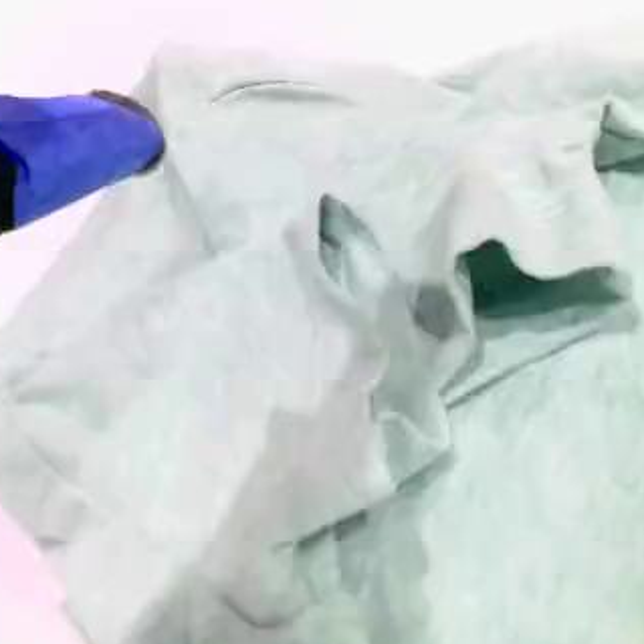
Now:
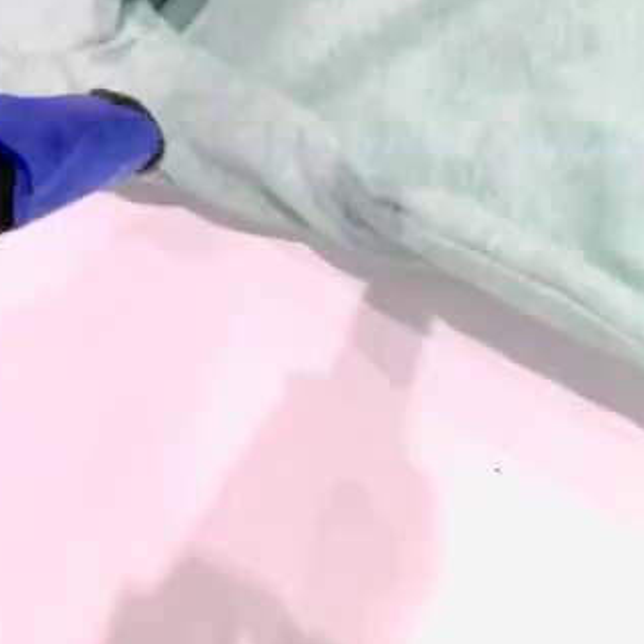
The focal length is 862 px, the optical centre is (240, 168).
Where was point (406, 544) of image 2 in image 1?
out of view
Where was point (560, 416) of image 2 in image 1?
out of view
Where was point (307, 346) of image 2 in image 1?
out of view
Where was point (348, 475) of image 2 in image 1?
out of view
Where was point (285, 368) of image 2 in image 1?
out of view
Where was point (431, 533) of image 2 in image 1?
out of view
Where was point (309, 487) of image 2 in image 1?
out of view
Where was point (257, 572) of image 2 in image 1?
out of view
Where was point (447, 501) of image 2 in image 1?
out of view
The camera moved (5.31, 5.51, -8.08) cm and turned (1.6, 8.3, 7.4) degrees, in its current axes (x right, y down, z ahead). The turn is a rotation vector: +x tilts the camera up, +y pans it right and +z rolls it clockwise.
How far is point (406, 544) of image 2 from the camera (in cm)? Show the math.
Match in image 1: out of view, so can't triangulate
Estimated depth ≈ 14.2 cm
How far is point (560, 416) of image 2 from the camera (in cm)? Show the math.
Match in image 1: out of view, so can't triangulate
Estimated depth ≈ 13.6 cm
